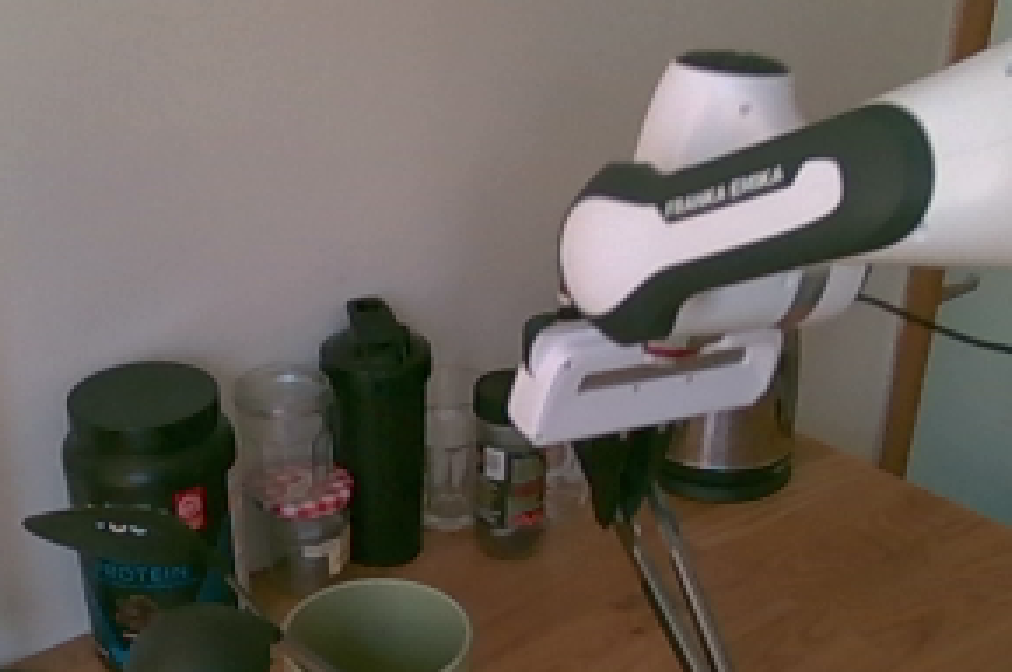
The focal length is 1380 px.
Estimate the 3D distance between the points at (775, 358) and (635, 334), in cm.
25.4
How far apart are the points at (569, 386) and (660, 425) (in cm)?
10.5
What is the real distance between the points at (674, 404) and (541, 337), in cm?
12.7
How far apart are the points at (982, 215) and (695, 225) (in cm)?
14.5
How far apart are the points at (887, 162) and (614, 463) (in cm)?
41.3
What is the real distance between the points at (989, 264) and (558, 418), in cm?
35.1
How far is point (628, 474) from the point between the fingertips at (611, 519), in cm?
4.4
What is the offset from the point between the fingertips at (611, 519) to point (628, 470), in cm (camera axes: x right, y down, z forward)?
0.6, -3.6, -4.2
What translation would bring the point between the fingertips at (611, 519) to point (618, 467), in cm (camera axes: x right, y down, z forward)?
-0.3, -3.8, -4.9
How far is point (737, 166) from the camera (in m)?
0.655
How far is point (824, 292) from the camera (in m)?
0.769
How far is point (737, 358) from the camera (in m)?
0.957
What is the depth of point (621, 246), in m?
0.728
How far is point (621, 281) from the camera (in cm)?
73.3
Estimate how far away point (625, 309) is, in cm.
73.8
